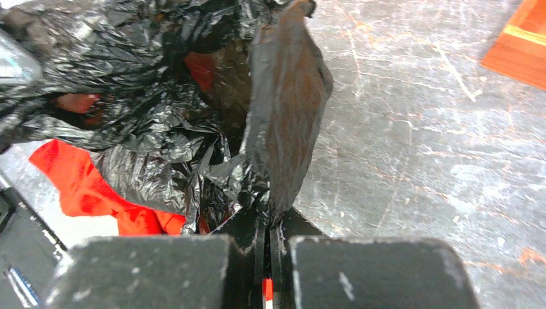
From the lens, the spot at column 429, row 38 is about 27.5 centimetres away.
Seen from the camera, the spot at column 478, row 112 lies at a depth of 24.5 centimetres.
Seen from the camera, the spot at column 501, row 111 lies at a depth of 24.0 centimetres.
